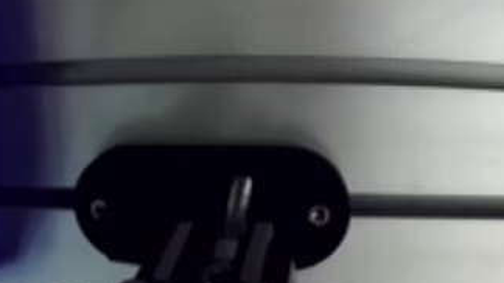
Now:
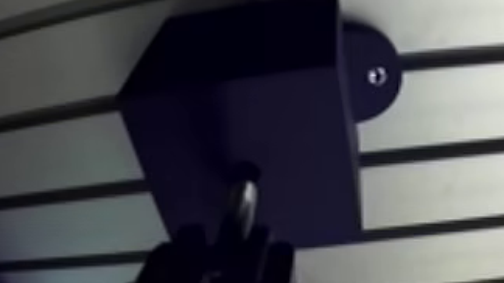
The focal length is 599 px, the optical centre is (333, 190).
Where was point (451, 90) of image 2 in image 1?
out of view
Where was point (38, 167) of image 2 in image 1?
out of view
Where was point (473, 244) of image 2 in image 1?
out of view
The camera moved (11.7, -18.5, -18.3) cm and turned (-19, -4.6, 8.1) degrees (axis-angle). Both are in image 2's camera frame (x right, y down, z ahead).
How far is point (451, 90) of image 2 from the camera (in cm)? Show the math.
Same point in image 1: out of view, so can't triangulate
Estimated depth ≈ 26.5 cm
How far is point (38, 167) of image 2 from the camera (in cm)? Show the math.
Same point in image 1: out of view, so can't triangulate
Estimated depth ≈ 28.9 cm
